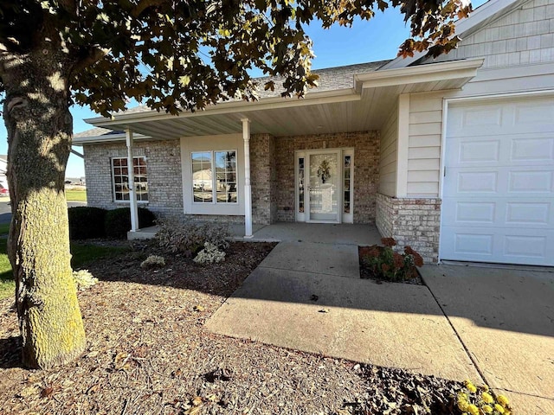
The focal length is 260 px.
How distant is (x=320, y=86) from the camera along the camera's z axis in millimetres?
5684

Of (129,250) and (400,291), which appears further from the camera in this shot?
(129,250)

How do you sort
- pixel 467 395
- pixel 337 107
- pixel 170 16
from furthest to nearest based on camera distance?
pixel 337 107, pixel 170 16, pixel 467 395

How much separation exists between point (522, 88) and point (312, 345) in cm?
470

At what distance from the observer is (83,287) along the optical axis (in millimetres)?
3412

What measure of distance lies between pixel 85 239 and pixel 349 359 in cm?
795

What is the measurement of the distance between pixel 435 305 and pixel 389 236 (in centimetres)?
194

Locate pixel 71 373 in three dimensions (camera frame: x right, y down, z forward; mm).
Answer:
(-1519, 1232, 1892)

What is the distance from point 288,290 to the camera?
3.27m

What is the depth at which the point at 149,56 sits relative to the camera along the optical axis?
8.64ft

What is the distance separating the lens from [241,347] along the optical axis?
221 centimetres

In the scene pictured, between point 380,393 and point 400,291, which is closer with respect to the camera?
point 380,393

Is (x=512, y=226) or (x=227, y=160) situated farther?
(x=227, y=160)

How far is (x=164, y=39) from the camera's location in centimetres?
259

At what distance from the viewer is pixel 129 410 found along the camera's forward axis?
1.60 m

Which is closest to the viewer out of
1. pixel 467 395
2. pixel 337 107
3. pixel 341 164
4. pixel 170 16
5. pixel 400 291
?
pixel 467 395

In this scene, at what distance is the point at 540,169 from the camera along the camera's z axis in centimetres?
385

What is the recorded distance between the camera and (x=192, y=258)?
4.69 meters

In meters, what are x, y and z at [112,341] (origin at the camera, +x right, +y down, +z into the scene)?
(-1.46, 1.19, 2.26)

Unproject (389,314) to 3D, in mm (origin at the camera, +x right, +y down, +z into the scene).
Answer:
(1179, 1124, 2691)

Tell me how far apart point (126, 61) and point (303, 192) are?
17.4 feet

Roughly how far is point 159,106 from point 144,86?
43 cm

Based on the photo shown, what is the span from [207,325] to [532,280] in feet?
14.1
